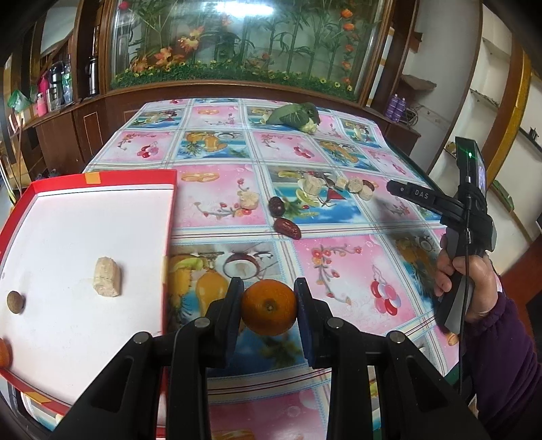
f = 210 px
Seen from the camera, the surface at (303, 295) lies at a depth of 98 millimeters.
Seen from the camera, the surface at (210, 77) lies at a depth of 996 millimeters.
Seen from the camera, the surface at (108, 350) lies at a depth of 104 millimeters.
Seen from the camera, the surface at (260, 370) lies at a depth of 130 millimeters.
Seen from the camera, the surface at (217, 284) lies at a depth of 175 millimeters.
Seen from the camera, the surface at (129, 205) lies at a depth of 206 millimeters.
